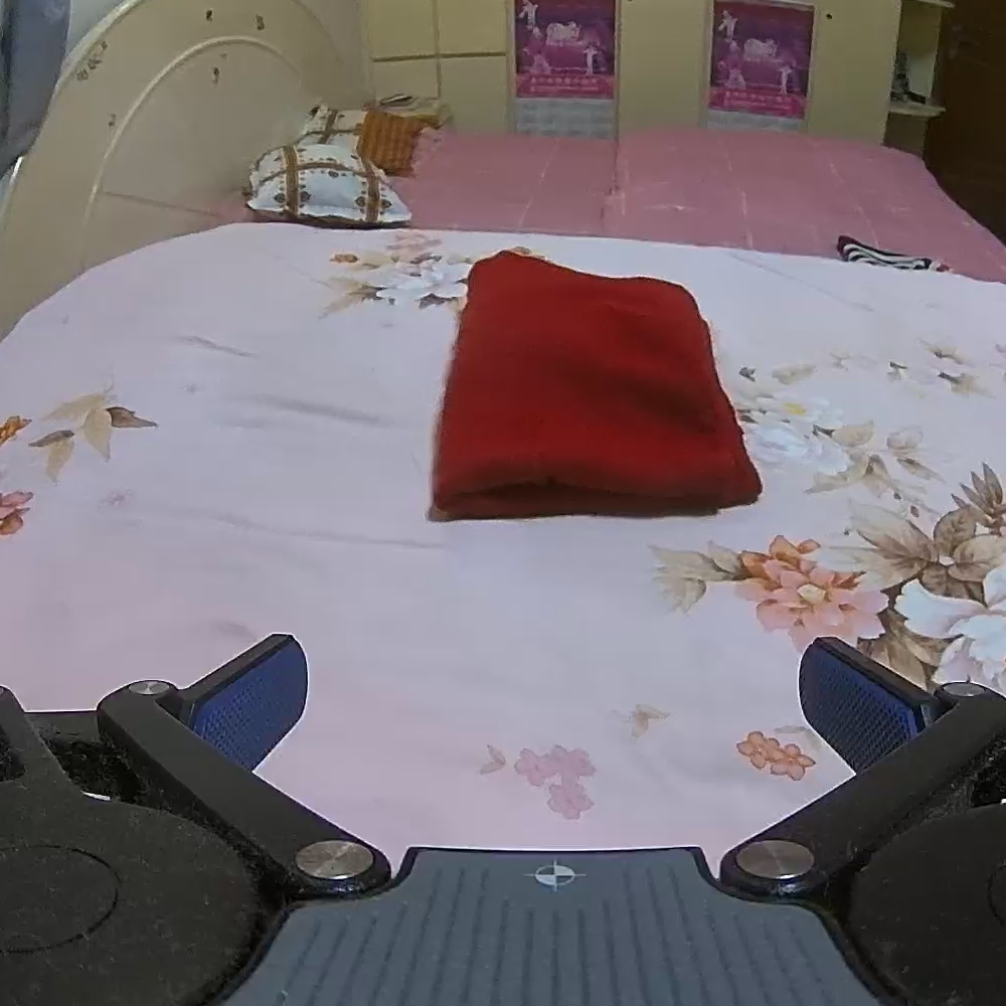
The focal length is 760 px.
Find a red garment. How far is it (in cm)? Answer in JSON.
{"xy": [584, 399], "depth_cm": 54.0}
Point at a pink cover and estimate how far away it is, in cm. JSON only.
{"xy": [707, 190], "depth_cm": 168.0}
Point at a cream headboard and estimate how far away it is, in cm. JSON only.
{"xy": [173, 108], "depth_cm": 143.1}
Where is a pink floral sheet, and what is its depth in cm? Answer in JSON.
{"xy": [253, 471], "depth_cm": 53.5}
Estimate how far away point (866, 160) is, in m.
2.008
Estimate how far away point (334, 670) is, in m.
0.397
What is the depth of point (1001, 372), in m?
0.656
